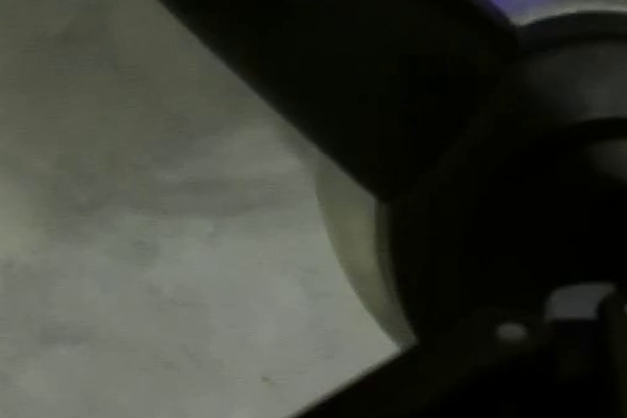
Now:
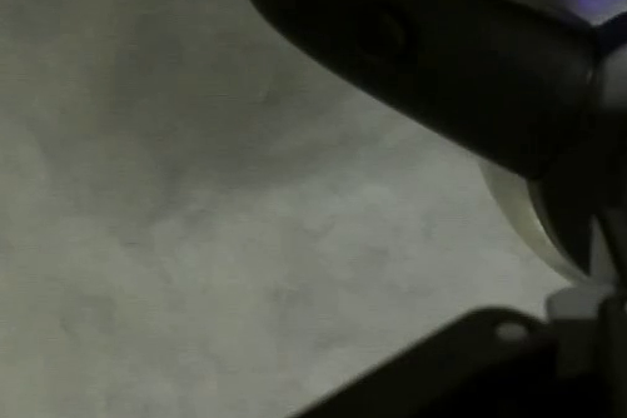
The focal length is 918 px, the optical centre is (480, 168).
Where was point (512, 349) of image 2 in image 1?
on the gripper
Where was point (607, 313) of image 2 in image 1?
on the gripper
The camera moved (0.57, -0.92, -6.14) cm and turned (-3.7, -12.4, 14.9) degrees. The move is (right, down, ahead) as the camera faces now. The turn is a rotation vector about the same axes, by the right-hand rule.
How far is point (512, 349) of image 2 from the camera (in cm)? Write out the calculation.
Match in image 1: it moves with the camera, so can't triangulate
Depth ≈ 11.6 cm
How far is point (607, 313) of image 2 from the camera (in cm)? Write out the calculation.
Match in image 1: it moves with the camera, so can't triangulate
Depth ≈ 12.7 cm
